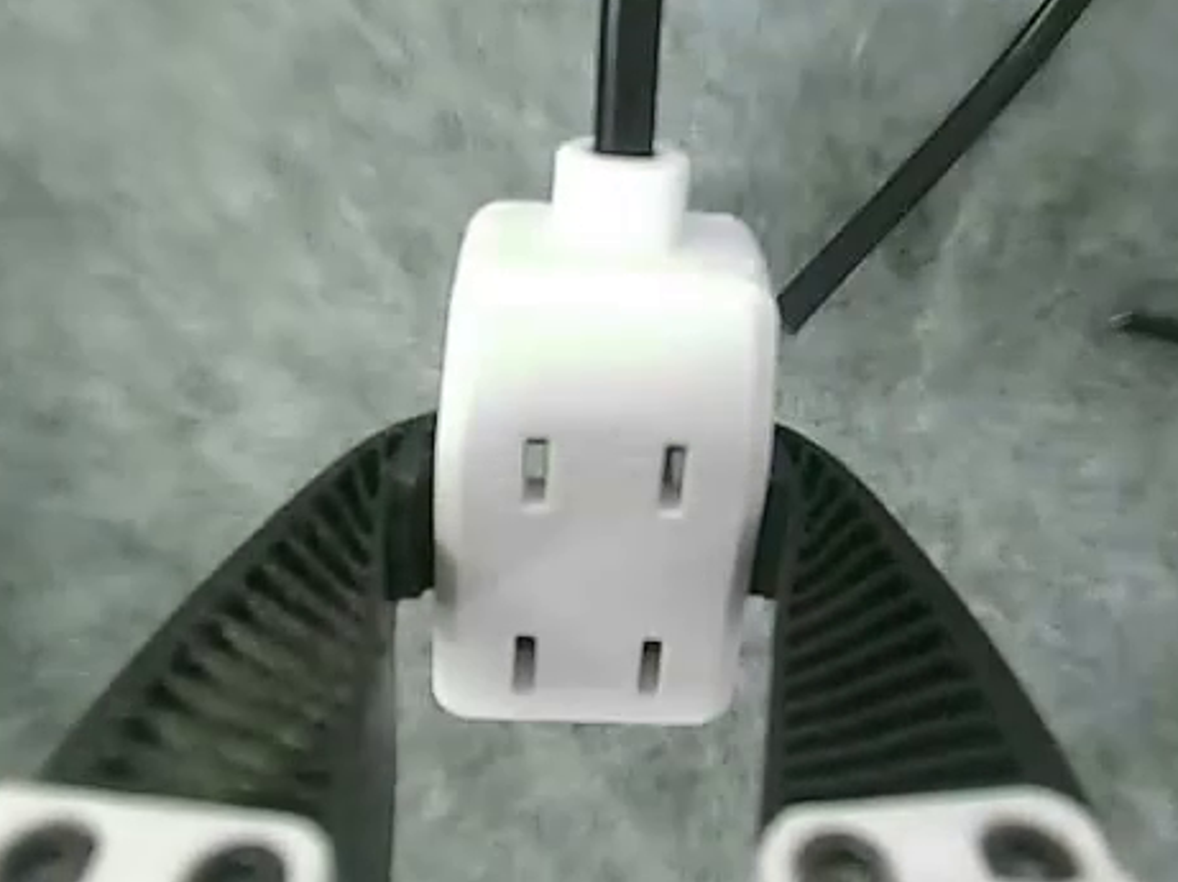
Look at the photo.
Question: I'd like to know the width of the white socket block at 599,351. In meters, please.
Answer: 0.033 m

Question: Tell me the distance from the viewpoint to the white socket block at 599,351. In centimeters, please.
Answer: 11.0 cm

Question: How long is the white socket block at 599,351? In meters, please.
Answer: 0.059 m

